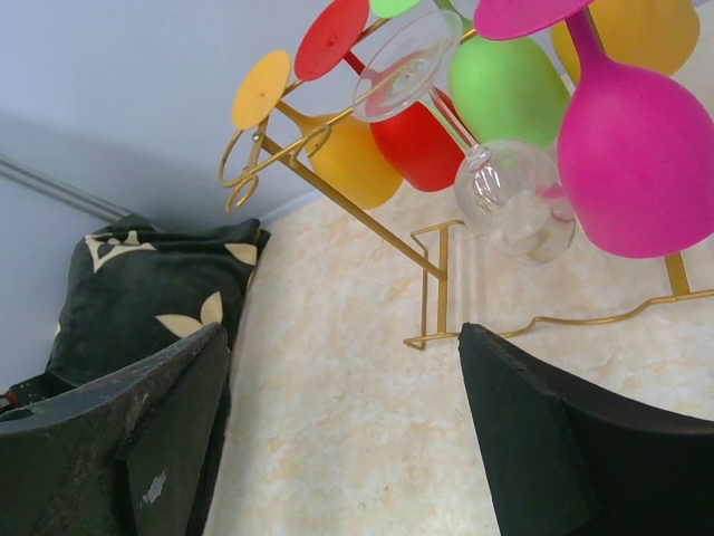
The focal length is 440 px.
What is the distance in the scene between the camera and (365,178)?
17.20 inches

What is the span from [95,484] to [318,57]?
0.324 meters

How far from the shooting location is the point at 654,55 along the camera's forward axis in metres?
0.306

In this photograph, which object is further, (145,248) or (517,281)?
(145,248)

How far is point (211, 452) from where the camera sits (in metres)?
0.756

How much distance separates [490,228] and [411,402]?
0.327 m

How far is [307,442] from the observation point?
0.643m

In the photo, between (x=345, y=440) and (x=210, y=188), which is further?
(x=210, y=188)

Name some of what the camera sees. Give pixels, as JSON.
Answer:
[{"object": "pink wine glass", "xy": [636, 156]}]

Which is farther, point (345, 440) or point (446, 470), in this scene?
point (345, 440)

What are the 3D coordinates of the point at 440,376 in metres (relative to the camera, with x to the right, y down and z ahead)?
(0.103, 0.130, 0.540)

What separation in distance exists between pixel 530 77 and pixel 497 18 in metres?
0.143

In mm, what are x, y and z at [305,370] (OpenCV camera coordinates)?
(-84, 159, 708)

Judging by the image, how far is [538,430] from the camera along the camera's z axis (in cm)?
8.9

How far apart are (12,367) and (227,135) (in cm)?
57.8

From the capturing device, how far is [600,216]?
0.253 meters

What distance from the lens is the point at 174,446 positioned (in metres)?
0.103

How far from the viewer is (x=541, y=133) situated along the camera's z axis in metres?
0.350
